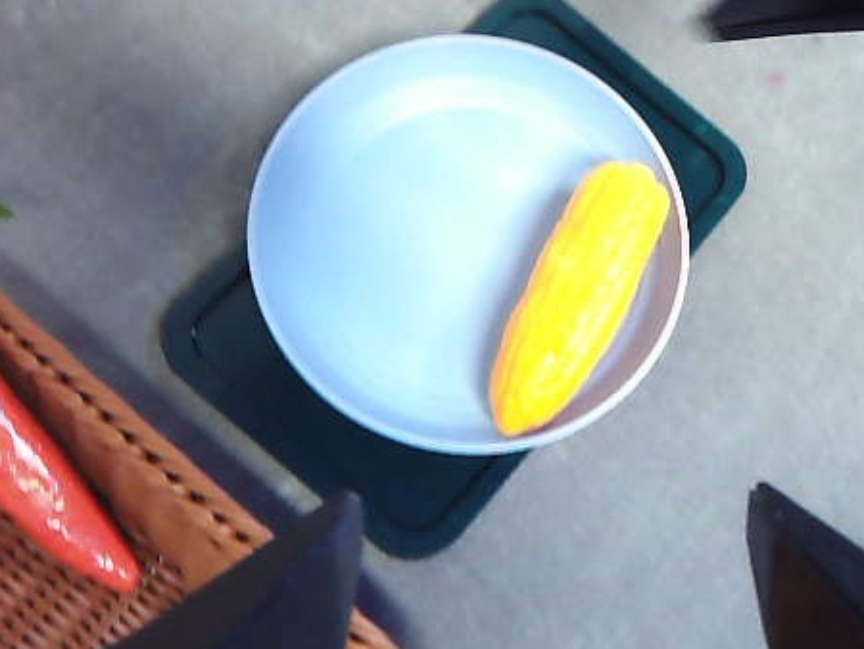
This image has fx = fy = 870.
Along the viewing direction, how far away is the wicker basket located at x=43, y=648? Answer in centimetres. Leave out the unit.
34.9
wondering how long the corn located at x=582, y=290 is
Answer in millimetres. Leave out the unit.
142
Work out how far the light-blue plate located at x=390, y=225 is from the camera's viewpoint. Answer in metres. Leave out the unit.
0.428
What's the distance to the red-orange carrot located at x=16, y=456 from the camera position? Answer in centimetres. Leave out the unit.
32.8
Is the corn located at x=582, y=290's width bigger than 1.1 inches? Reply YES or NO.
YES
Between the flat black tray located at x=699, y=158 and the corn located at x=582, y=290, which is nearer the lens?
corn
